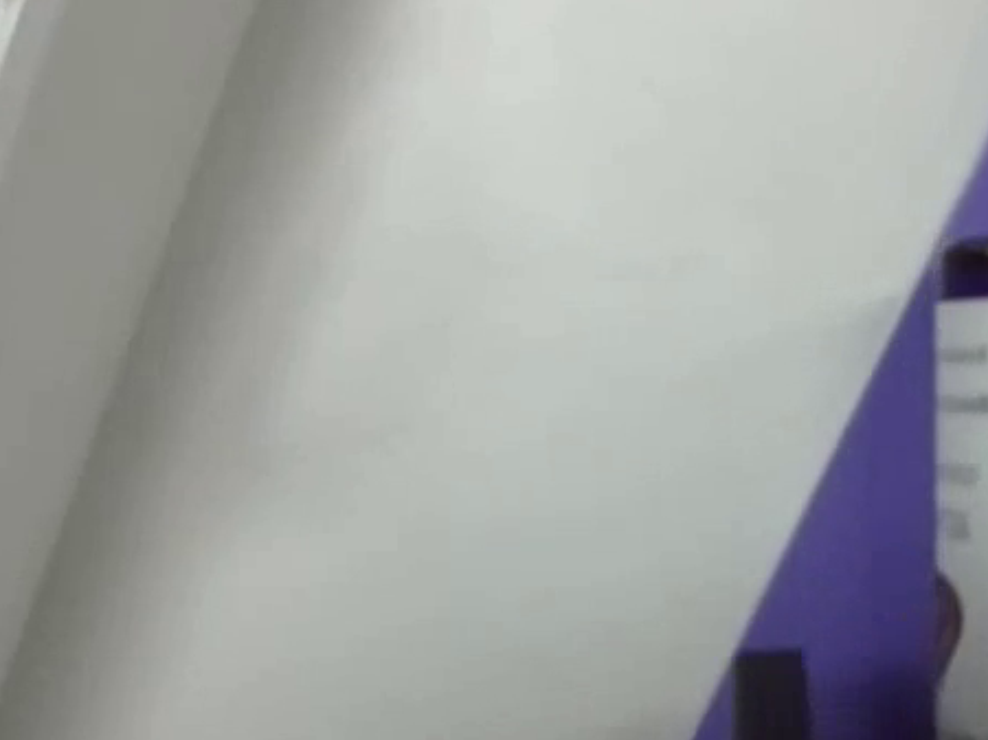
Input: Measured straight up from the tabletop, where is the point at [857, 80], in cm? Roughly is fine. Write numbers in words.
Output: Zero centimetres
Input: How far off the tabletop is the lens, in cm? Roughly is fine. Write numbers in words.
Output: Nineteen centimetres
